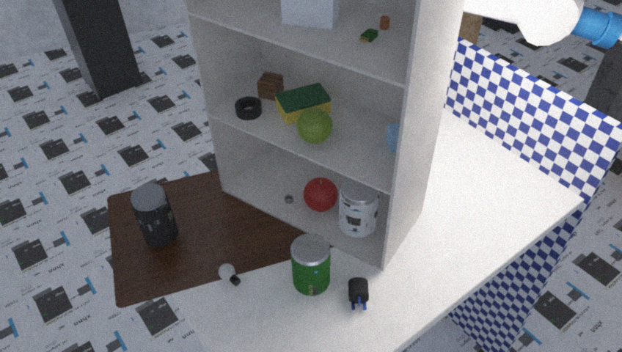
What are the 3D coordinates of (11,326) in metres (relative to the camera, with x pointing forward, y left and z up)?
(1.906, 1.097, -0.552)

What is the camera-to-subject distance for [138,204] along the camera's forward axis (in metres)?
1.013

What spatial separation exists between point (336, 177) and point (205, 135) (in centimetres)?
153.9

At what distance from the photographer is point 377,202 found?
1047 mm

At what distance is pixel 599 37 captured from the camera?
3.500 feet

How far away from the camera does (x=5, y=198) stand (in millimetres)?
2357

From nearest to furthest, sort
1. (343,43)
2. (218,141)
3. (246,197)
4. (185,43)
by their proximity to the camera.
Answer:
(343,43) → (218,141) → (246,197) → (185,43)

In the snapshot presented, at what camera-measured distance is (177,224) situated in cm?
114.7

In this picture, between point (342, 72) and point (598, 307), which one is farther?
point (598, 307)

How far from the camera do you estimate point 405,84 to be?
0.728 m

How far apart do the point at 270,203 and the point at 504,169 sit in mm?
565

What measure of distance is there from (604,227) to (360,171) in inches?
66.98

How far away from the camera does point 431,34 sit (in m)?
0.723

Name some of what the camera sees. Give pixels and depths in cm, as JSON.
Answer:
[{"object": "cube", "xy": [270, 85], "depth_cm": 105.0}, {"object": "plug", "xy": [369, 35], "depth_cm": 80.6}]

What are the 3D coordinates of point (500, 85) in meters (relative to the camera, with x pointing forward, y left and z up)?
(1.225, -0.446, 0.213)

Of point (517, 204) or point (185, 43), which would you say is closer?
point (517, 204)

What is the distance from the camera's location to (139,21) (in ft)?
10.878

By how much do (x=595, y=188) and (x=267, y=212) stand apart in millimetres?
722
